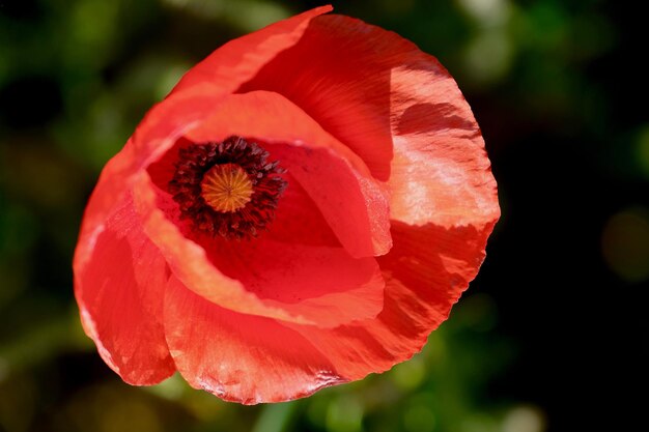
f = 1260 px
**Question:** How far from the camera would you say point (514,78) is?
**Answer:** about 27 cm

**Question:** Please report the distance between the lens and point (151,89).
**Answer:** about 24 cm

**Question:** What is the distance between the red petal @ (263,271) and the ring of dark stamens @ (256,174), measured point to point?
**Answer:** about 2 cm

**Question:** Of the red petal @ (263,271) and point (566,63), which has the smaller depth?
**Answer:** the red petal @ (263,271)

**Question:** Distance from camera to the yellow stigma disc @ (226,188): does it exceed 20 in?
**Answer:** no

